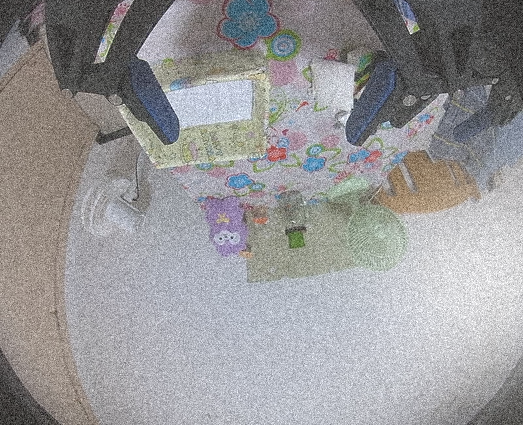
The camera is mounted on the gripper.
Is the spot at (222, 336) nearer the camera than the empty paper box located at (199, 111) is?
No.
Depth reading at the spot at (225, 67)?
Somewhere near 19.7 cm.
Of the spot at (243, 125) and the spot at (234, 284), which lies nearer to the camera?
The spot at (243, 125) is nearer the lens.
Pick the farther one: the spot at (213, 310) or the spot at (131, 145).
The spot at (131, 145), by depth.
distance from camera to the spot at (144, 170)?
That's 91.4 cm.
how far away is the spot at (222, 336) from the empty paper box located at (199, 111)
I'd say 72.0 cm.
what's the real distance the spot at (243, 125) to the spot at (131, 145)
It comes to 106.5 cm.
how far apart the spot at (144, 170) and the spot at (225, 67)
About 92.0 cm, straight-line.
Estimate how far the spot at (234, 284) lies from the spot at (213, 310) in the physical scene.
Around 12.9 cm, point to point.
